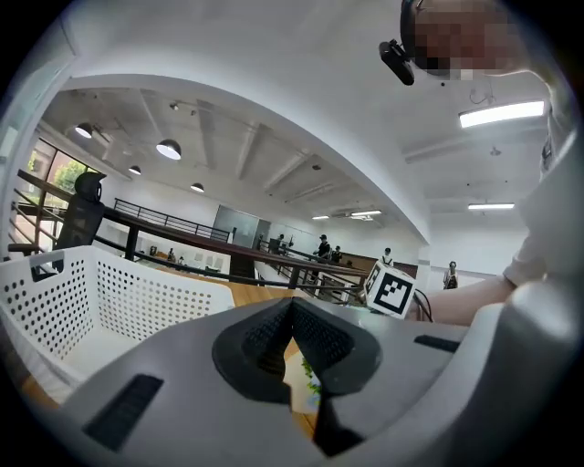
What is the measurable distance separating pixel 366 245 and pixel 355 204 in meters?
1.682

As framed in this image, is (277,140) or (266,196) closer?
(277,140)

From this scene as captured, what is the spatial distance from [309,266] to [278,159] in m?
3.811

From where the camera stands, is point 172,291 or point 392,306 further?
point 172,291

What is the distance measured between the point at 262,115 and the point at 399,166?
2.473m

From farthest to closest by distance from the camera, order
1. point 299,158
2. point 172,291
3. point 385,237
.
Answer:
1. point 385,237
2. point 299,158
3. point 172,291

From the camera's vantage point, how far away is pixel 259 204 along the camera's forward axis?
6.365 metres

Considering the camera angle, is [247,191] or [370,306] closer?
[370,306]

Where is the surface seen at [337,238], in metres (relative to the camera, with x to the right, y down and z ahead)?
(2.133, 0.283, 6.023)

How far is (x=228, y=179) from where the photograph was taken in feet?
18.363

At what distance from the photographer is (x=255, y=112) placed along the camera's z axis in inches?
37.12

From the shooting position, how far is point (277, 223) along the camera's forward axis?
252.95 inches

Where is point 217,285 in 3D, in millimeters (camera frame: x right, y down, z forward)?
(-153, 114, 262)

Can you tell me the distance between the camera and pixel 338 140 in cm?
125.6

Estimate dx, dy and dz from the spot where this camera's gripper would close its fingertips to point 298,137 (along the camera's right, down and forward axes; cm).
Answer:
(7.7, -96.1, 105.0)

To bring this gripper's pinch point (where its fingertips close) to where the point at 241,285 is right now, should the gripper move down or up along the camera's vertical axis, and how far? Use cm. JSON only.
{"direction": "down", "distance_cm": 28.4}

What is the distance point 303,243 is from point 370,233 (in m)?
3.027

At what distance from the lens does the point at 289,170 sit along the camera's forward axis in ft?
13.421

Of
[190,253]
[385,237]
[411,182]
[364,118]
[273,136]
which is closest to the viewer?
[364,118]

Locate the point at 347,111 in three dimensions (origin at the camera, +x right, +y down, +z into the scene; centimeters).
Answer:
(72.6, -153.3, 133.9)

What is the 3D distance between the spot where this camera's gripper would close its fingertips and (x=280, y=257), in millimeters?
1004

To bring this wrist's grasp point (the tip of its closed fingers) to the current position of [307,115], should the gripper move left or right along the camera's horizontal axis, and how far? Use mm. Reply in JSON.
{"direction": "right", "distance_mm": 165}

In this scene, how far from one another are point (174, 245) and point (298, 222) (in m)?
5.978

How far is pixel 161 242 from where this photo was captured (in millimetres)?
4932

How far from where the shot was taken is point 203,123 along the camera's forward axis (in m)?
2.721

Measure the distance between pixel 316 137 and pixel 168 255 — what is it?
24.226 ft

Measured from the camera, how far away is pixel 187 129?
2868 mm
